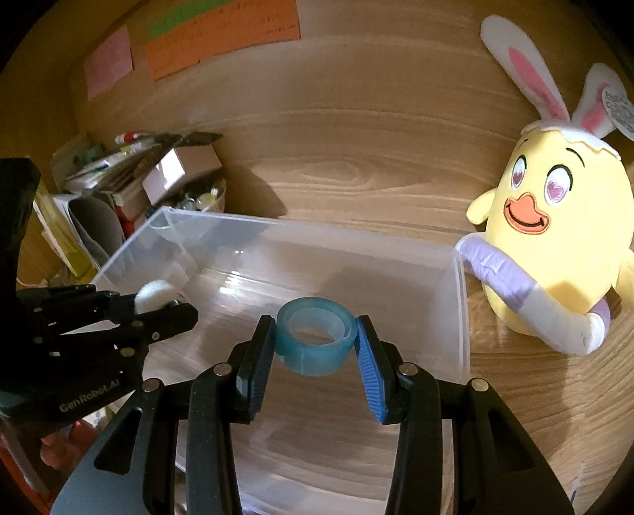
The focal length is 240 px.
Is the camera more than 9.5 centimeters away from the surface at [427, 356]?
yes
